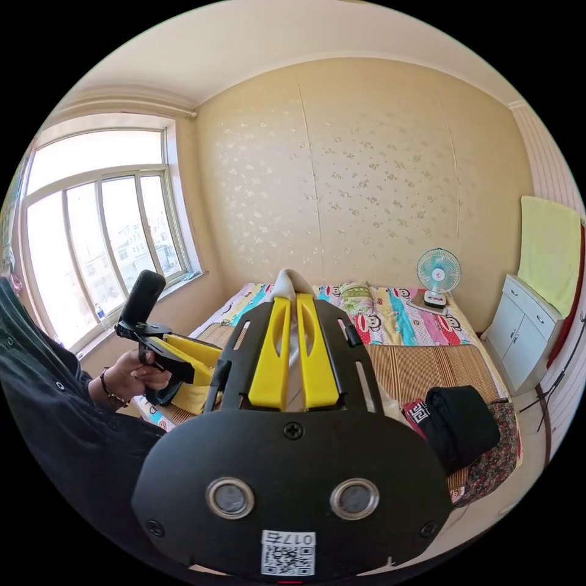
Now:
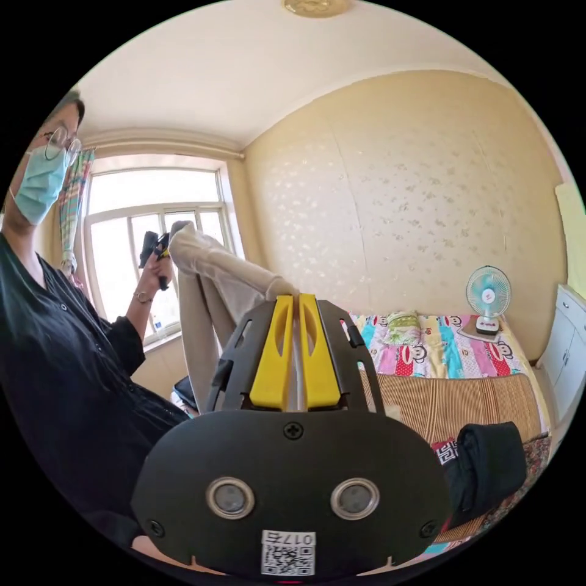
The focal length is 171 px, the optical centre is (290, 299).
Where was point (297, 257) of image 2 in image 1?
[246, 225]
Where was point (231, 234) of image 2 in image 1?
[173, 200]
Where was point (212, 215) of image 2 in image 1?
[154, 180]
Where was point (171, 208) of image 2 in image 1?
[110, 173]
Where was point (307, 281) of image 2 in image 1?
[258, 250]
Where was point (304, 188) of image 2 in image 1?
[261, 153]
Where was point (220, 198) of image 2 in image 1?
[164, 159]
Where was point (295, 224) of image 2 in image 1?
[246, 191]
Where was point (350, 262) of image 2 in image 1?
[304, 232]
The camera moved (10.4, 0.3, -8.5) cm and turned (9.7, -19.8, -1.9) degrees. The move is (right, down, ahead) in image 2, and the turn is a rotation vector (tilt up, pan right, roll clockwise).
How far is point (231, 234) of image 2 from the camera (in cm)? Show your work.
Match in image 1: (173, 200)
Lens distortion: too large to triangulate
Depth ~ 227.7 cm
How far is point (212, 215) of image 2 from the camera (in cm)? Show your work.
Match in image 1: (154, 180)
Lens distortion: too large to triangulate
Depth ~ 215.2 cm
